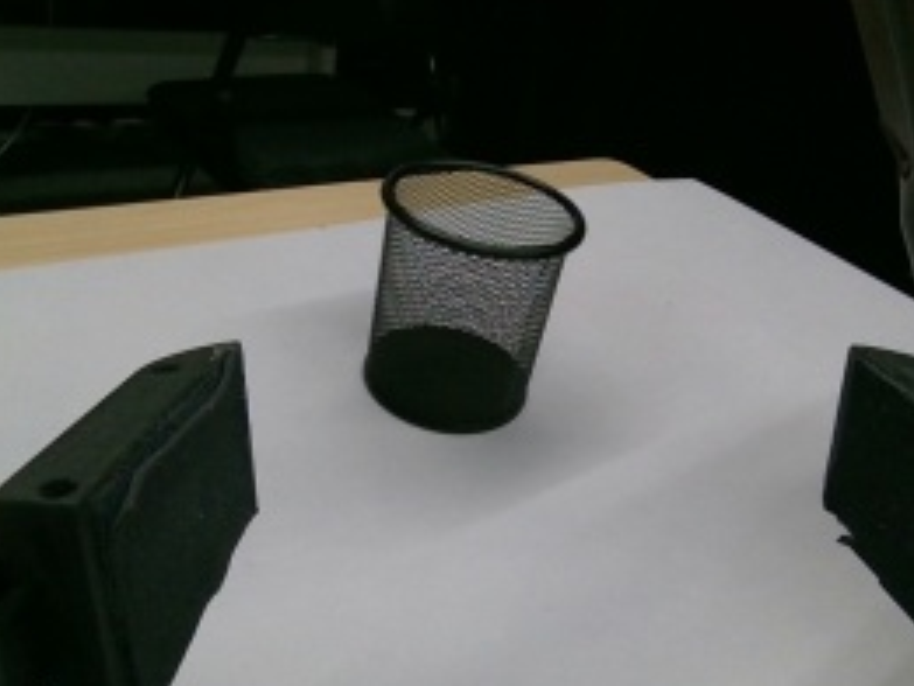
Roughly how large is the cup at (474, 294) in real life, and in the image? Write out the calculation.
Real span: about 12.7 cm
Opposite edges: (461, 430), (487, 165)
Apparent span = sqrt((487 - 461)^2 + (430 - 165)^2) = 266 px
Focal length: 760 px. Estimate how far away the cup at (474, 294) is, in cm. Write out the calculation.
Depth = focal length * real span / apparent span = 760 * 12.7 / 266 = 36.3 cm
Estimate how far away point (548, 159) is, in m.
1.667
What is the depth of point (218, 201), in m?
0.535
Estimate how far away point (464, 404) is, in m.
0.349
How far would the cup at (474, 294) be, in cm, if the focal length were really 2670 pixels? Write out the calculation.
Depth = focal length * real span / apparent span = 2670 * 12.7 / 266 = 127.5 cm
